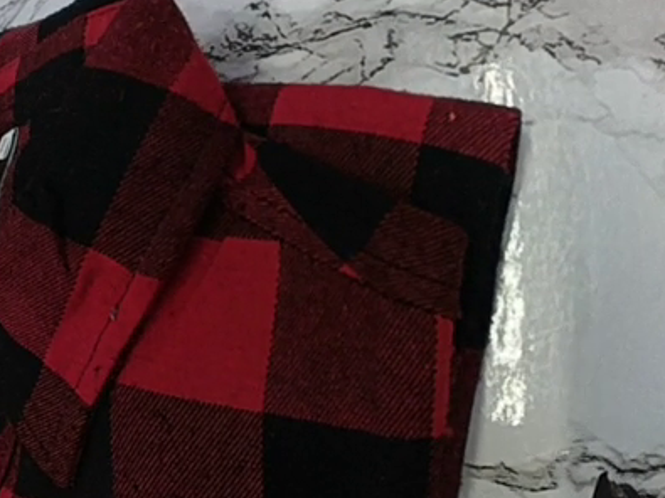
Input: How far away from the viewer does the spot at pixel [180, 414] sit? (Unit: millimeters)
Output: ~125 mm
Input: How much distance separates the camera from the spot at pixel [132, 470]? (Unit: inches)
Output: ~4.9 in
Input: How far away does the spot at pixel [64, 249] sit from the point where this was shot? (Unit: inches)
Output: ~5.0 in
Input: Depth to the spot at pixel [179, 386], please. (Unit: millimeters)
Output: ~126 mm
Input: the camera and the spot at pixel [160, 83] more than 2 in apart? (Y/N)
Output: Y
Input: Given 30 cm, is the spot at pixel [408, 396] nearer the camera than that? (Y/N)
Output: Y
